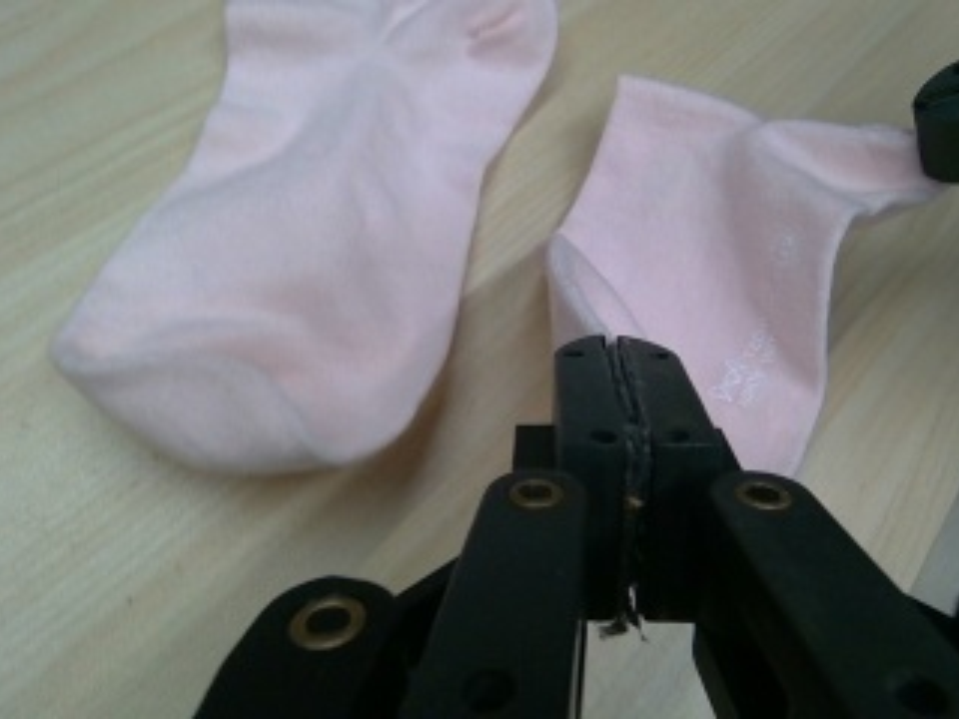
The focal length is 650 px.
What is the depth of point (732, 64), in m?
0.237
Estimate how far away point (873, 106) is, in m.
0.248
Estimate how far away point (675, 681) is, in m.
0.145
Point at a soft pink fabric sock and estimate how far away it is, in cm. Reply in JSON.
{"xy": [256, 334], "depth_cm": 15.2}
